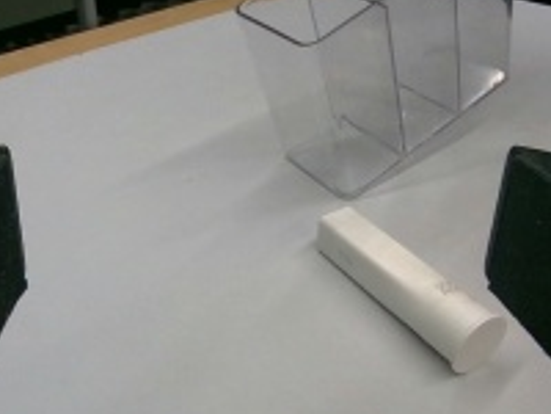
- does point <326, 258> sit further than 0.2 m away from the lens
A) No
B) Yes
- B
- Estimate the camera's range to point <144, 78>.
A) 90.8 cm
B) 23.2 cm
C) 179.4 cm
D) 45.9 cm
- D
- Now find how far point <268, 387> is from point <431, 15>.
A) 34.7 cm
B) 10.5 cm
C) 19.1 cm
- C
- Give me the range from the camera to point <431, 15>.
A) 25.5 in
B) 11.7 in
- B
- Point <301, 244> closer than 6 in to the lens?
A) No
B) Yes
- A
